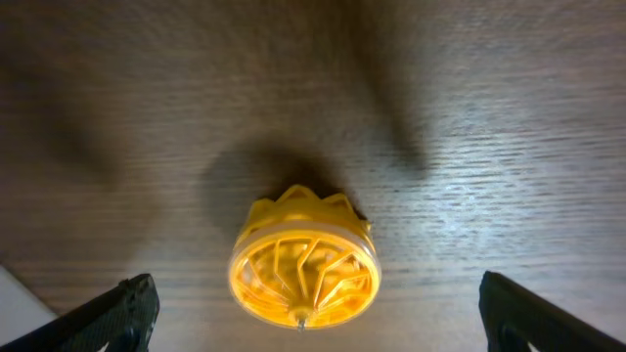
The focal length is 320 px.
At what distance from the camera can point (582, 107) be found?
9.7cm

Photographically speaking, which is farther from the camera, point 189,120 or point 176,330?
point 176,330

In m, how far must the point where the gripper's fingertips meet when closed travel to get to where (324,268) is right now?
0.009

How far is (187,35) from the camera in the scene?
0.09 meters

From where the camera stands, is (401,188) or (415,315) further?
(415,315)

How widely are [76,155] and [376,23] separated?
0.11m

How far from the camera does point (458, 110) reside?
0.10 m

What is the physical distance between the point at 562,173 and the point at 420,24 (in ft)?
0.25

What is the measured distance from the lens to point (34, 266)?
14.2 centimetres

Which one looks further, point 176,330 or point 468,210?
point 176,330

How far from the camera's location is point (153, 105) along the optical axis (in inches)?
3.92

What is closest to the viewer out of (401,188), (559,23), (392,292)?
(559,23)

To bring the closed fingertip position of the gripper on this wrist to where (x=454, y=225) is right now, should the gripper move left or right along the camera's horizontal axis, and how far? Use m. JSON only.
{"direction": "right", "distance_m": 0.056}

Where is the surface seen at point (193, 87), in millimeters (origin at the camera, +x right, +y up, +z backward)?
(-36, 27, -96)

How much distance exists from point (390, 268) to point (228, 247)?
7.0 cm

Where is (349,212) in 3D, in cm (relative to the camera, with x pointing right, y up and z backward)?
(1.4, -1.3, -11.2)

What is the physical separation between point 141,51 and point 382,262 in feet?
0.39

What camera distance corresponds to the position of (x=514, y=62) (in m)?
0.09

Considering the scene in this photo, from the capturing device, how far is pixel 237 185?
11.5 centimetres

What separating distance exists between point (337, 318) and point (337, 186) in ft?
0.16

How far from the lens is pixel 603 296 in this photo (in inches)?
5.73

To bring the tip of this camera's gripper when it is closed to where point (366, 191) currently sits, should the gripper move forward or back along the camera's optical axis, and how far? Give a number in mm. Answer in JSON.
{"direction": "forward", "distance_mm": 21}

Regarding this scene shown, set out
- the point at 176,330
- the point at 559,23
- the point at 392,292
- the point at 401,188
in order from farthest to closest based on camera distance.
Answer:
the point at 176,330, the point at 392,292, the point at 401,188, the point at 559,23

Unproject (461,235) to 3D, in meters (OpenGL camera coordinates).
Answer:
(0.060, -0.024, -0.126)

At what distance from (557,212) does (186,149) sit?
13.8 centimetres

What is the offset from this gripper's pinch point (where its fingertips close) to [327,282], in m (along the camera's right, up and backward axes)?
(0.006, 0.000, -0.008)

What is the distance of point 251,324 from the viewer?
16.3 cm
